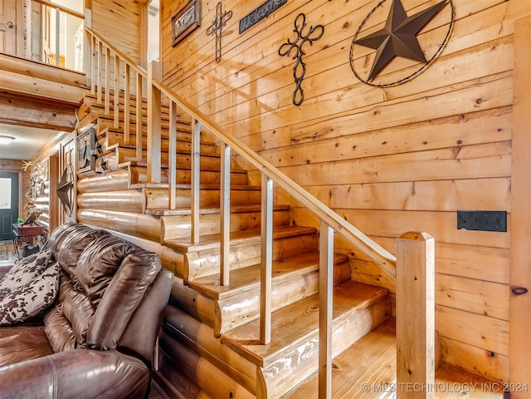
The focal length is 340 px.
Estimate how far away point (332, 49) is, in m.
2.272
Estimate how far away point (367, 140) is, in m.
2.103
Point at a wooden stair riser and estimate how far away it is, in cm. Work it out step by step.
Location: (280, 297)
Endpoints: (215, 318), (349, 268)
Size in the image = sqrt((349 - 215)^2 + (318 - 268)^2) = 143 px
Actual size ≈ 73.3 cm
Distance from the camera = focal length * actual size / size in the image = 340 * 73.3 / 143 = 174.3 cm
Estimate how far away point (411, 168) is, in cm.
190.9
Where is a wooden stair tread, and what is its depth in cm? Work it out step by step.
Location: (299, 322)
Endpoints: (235, 350), (386, 288)
Size in the image = sqrt((386 - 235)^2 + (350 - 288)^2) = 163 px
Actual size ≈ 78.9 cm
Distance from the camera = focal length * actual size / size in the image = 340 * 78.9 / 163 = 164.6 cm
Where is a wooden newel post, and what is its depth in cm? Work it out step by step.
Location: (153, 124)
Endpoints: (153, 61), (153, 182)
Size in the image = 182 - 61 = 121 px
Actual size ≈ 81.8 cm
Distance from the camera = focal length * actual size / size in the image = 340 * 81.8 / 121 = 229.9 cm
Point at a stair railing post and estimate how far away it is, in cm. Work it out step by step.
Location: (266, 262)
Endpoints: (265, 343), (266, 177)
Size in the image = sqrt((266 - 265)^2 + (343 - 177)^2) = 166 px
Actual size ≈ 70.5 cm
Distance from the camera = focal length * actual size / size in the image = 340 * 70.5 / 166 = 144.4 cm
